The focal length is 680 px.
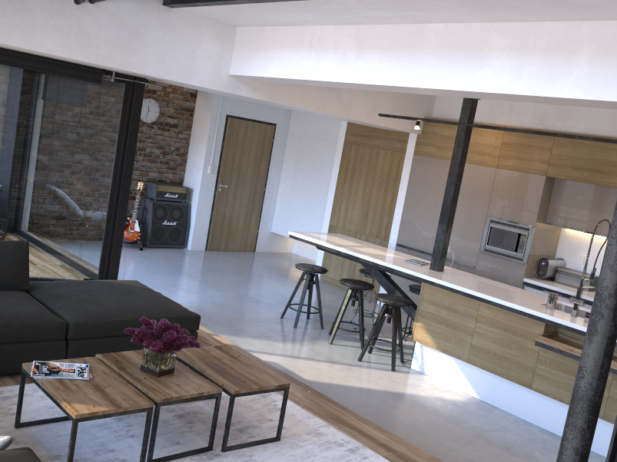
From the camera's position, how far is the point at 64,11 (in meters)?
5.28

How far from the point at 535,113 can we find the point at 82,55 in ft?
15.9

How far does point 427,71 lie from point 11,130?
371 cm

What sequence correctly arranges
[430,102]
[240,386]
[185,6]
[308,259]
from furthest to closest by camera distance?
[308,259]
[430,102]
[185,6]
[240,386]

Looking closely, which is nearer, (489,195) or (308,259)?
(489,195)

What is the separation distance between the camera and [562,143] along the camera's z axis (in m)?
7.22

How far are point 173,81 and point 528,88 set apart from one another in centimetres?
330

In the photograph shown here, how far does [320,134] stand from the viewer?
10.6 meters

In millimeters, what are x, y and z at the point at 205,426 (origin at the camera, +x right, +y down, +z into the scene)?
(-595, 1129, 3927)

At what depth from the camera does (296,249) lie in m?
11.8

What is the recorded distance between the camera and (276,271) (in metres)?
9.94

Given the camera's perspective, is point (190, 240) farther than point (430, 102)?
Yes

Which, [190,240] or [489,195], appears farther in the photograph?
[190,240]

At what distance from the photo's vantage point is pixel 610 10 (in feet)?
12.0

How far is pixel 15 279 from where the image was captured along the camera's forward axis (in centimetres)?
466

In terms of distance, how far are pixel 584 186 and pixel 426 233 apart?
1.94 m

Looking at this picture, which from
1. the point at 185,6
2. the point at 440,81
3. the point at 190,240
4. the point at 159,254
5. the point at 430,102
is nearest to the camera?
the point at 440,81

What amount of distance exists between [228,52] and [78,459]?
4.18m

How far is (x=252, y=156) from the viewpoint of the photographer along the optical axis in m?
10.8

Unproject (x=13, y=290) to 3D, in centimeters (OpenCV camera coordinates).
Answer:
(-205, 41, 468)

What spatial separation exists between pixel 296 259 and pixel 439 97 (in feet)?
12.8

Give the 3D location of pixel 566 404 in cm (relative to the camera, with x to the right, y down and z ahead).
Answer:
(197, 132, 527)

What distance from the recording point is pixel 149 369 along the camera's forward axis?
3622 millimetres
